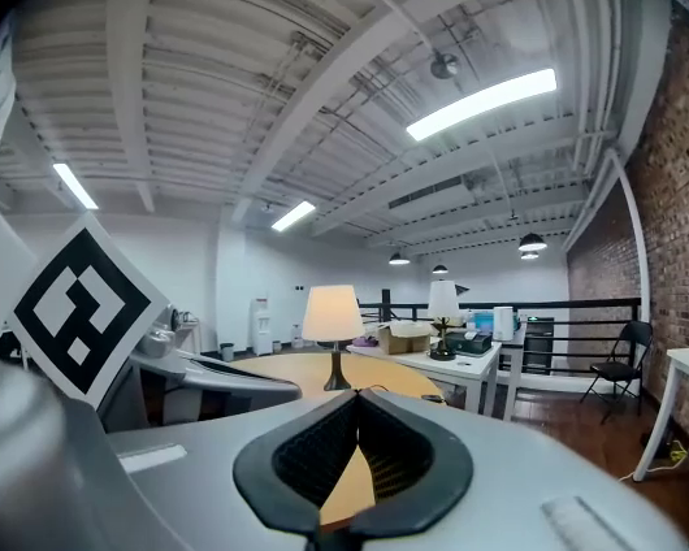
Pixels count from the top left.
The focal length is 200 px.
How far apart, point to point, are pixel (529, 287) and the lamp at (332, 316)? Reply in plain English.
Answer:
The distance separating pixel (529, 287) and the lamp at (332, 316) is roughly 5.44 metres.
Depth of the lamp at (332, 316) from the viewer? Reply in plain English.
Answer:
The depth of the lamp at (332, 316) is 0.57 metres.
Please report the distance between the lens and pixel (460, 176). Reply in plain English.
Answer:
Pixel (460, 176) appears at a camera distance of 2.47 metres.
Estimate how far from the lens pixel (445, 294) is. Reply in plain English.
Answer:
Looking through the camera, pixel (445, 294) is about 0.84 metres away.
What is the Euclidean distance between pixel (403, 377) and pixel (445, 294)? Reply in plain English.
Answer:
Pixel (403, 377) and pixel (445, 294) are 0.42 metres apart.
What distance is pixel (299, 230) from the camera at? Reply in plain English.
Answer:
The photo places pixel (299, 230) at a depth of 4.77 metres.
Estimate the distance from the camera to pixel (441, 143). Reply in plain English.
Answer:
Judging by eye, pixel (441, 143) is 2.13 metres from the camera.
